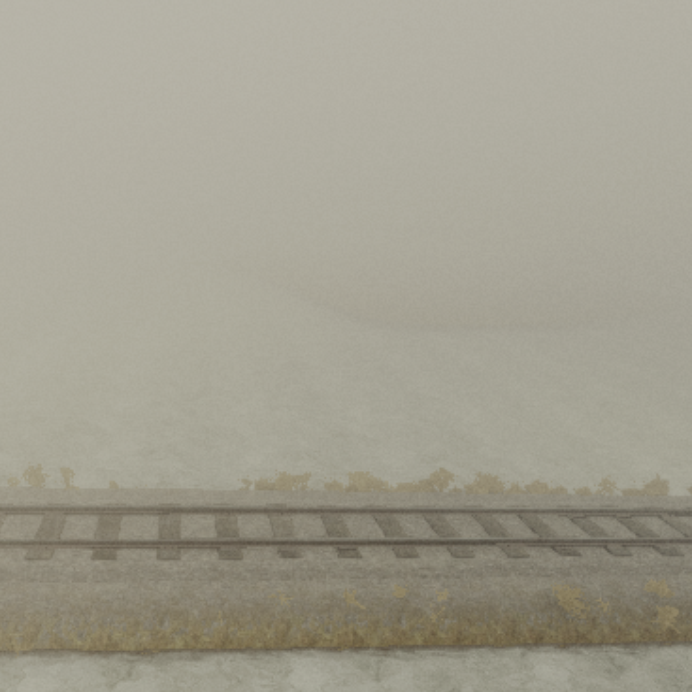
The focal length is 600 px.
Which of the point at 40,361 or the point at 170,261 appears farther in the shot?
the point at 170,261

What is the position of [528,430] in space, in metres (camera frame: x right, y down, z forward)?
(7.72, 3.83, 27.36)

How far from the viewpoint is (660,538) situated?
16713mm

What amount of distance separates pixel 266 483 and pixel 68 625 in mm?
7880

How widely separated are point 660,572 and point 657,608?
4.75 feet

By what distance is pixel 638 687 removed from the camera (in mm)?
12509

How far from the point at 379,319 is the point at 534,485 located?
29.3m

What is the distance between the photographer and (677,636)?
14.1 metres

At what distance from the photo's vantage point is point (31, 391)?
968 inches

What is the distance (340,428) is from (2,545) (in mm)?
14476

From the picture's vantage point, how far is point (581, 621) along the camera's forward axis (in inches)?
540

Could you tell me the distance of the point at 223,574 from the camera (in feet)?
41.6

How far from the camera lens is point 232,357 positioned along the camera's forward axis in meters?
33.4

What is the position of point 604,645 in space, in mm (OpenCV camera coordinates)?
(5526, 6575, 13466)

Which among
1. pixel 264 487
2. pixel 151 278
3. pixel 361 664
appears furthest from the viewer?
pixel 151 278

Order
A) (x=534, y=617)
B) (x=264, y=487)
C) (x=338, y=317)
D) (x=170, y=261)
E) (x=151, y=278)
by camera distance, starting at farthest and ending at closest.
(x=170, y=261) > (x=151, y=278) > (x=338, y=317) > (x=264, y=487) > (x=534, y=617)

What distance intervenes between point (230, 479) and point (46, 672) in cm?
912

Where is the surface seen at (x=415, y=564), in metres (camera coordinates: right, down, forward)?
(1.59, 5.20, 14.15)

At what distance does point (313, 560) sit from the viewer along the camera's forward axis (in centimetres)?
1360

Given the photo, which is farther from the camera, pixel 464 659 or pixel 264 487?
pixel 264 487

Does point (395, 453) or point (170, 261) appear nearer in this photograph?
point (395, 453)

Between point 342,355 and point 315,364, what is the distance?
3.10m
